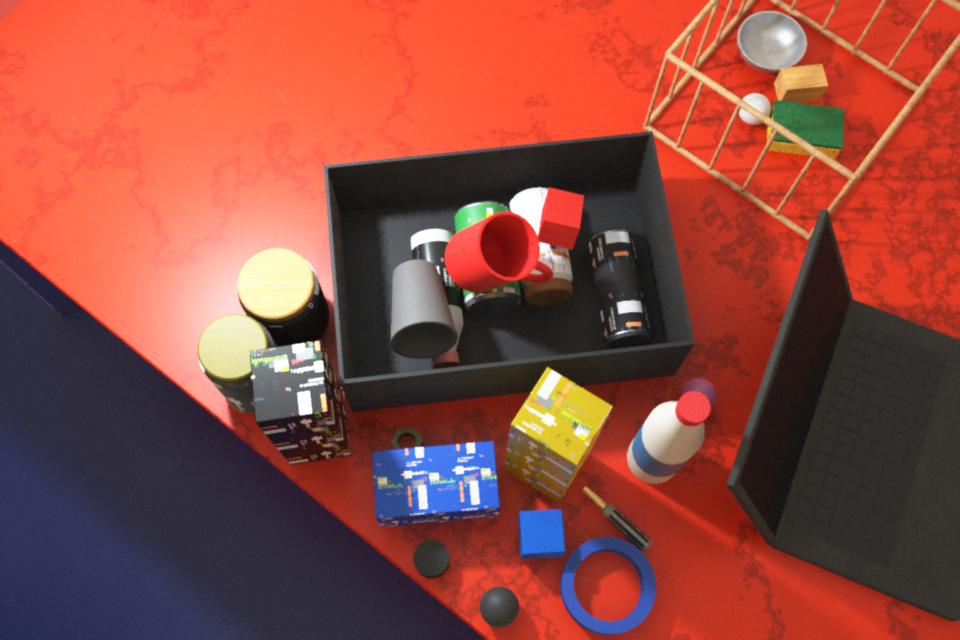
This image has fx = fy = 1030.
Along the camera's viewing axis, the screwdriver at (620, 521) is 1.1 m out.
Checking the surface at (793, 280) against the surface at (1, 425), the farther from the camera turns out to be the surface at (1, 425).
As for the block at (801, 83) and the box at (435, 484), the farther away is the block.
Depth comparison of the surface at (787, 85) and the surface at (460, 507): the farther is the surface at (787, 85).
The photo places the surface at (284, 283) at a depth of 1.1 m.
